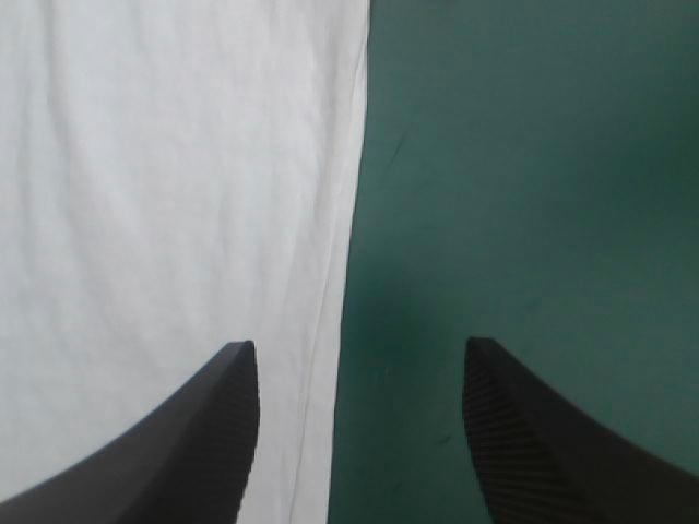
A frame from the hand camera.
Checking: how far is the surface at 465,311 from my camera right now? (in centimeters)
The estimated depth of the surface at 465,311 from the camera is 28.2 centimeters.

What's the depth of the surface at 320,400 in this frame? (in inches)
The range from the camera to the surface at 320,400 is 10.9 inches.

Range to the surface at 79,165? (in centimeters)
The depth of the surface at 79,165 is 29.4 centimeters.

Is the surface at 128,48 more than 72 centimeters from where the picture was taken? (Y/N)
N

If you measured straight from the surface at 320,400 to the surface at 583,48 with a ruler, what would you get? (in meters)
The 3D distance between the surface at 320,400 and the surface at 583,48 comes to 0.230 meters.

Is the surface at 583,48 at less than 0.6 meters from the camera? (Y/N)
Y

